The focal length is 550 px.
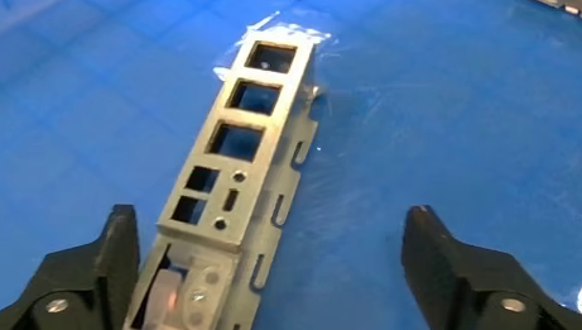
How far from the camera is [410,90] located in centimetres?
23.3

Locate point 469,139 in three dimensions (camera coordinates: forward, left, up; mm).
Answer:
(216, -67, 9)

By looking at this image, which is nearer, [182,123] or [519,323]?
[519,323]

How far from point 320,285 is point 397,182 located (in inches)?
1.98

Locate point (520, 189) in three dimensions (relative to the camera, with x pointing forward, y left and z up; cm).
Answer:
(20.2, -8.1, -0.9)

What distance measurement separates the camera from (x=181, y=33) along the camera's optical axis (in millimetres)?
257

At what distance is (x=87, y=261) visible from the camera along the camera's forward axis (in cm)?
12.5

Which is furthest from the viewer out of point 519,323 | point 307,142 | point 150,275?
point 307,142

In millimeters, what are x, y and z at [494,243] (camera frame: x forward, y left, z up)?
(188, -67, -26)

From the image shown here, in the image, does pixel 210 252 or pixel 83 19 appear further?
pixel 83 19

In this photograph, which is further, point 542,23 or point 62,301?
point 542,23

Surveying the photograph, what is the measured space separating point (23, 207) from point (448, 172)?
157 millimetres

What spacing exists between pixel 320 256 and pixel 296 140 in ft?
0.140

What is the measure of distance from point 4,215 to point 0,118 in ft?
0.169

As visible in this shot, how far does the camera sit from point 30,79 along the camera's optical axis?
23.9 cm

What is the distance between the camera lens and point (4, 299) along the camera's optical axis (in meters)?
0.173

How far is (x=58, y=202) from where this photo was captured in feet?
0.646

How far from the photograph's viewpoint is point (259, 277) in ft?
0.577

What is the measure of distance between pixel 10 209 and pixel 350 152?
129 millimetres

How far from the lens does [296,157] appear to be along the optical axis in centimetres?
20.6

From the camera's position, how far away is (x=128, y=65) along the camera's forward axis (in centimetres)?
24.4

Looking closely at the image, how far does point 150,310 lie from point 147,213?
0.174 feet

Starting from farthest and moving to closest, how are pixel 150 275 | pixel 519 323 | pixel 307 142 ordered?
pixel 307 142 → pixel 150 275 → pixel 519 323
